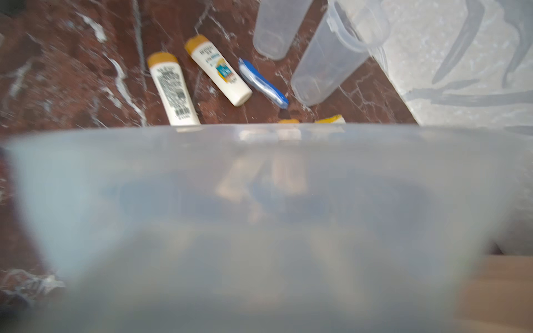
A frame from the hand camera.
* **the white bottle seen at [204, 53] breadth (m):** 0.04
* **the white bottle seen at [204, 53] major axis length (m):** 0.13
